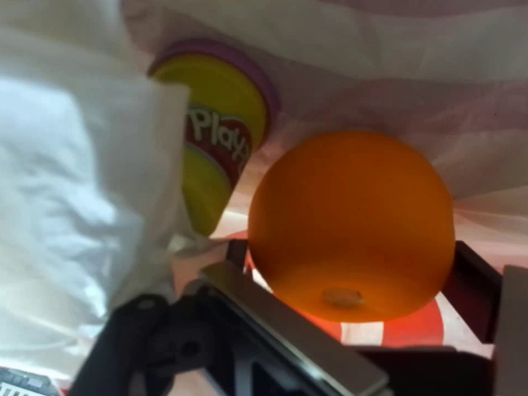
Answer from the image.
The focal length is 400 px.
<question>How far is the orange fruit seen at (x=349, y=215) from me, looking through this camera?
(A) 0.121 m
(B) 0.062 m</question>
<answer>A</answer>
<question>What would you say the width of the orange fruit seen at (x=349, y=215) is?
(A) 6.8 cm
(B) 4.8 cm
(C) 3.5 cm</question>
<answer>A</answer>
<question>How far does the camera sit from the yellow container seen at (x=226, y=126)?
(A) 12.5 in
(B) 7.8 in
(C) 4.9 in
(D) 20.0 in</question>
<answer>C</answer>
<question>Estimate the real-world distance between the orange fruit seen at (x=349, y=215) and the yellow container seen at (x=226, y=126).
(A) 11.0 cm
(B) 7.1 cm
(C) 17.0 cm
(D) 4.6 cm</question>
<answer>D</answer>
